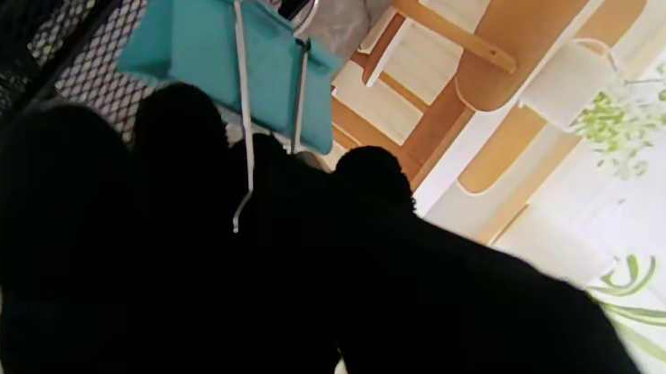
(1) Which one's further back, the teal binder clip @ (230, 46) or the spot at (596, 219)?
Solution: The spot at (596, 219).
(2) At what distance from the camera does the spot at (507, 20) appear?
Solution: About 321 mm.
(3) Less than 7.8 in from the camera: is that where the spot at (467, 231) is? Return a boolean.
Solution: False
